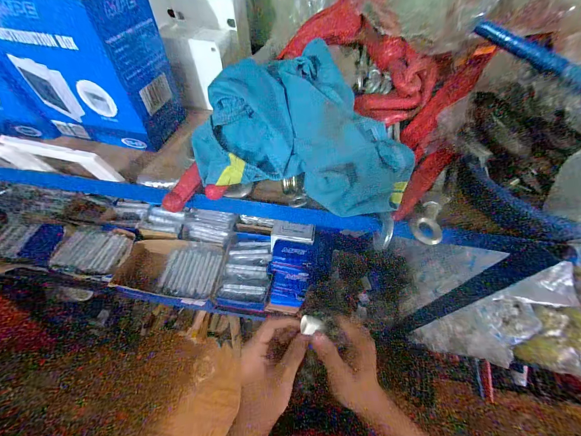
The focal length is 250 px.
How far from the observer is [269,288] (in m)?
0.705

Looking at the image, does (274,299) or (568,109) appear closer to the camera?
(568,109)

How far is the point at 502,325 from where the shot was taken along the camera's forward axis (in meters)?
0.617

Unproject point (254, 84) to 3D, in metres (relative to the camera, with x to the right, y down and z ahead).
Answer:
(-0.038, -0.139, 0.256)

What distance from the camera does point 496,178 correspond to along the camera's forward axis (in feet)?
0.939

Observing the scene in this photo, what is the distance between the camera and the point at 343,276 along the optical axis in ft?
2.195

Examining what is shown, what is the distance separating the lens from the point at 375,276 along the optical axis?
66.9 centimetres

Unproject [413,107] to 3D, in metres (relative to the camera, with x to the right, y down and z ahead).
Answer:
(0.158, -0.142, 0.315)

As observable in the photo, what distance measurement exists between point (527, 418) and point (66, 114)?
120.4 cm

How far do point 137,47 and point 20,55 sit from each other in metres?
0.124

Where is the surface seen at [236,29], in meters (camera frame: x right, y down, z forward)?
(-0.084, -0.289, 0.377)

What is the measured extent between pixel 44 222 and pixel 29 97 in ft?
2.258

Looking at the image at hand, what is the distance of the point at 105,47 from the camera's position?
0.810ft

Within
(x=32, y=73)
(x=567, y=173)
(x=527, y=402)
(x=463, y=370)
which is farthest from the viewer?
(x=527, y=402)

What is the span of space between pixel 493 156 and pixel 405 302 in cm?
49.1

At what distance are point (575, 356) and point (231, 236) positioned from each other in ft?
3.114

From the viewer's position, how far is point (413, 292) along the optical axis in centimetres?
66.5

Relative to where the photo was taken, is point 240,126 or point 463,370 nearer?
point 240,126

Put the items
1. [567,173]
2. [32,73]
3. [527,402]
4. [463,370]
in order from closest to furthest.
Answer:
[567,173]
[32,73]
[463,370]
[527,402]

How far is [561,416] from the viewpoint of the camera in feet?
2.007

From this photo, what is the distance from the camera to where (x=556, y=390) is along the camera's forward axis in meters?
0.621

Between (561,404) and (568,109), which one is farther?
(561,404)

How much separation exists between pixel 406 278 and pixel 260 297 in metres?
0.405
